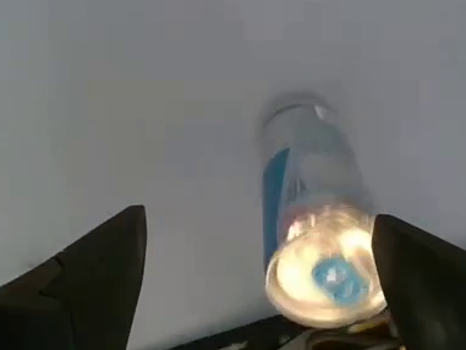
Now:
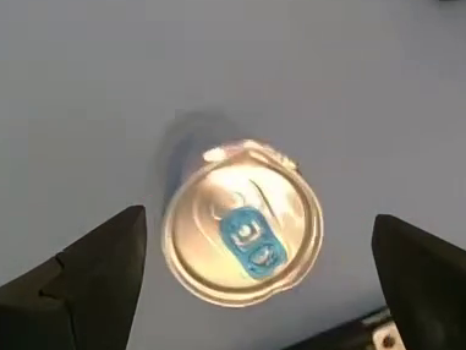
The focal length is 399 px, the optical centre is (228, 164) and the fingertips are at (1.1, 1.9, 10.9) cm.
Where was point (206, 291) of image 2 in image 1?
[291, 309]
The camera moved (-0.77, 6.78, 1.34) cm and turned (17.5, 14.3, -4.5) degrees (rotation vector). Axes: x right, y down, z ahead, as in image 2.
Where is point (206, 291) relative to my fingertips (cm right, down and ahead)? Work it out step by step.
Same point in image 1: (291, 309)
Lens distortion: small
With the camera's turn undone = (291, 309) rotated by (-17.5, -14.3, 4.5) degrees = (173, 470)
Disparity in y = 470 - 291 = 179 px
Pixels from centre = 470 - 164 = 306 px
Depth = (focal length * move down - pixels from centre * move ahead) / disparity = (399 * 6.78 - 306 * 1.34) / 179 = (2705.22 - 410.04) / 179 = 2295.18 / 179 = 12.8 cm
Right of the camera = (x - centre x) * depth / focal length = (206 - 228) * 12.8 / 399 = -0.7 cm
Down from the camera = (y - centre y) * depth / focal length = (291 - 164) * 12.8 / 399 = 4.1 cm
From the fingertips = (right, down, depth) - fingertips = (-0.7, 4.1, 12.8) - (1.1, 1.9, 10.9) = (-1.8, 2.2, 1.9) cm
Would closing now pinch that exact spot? no
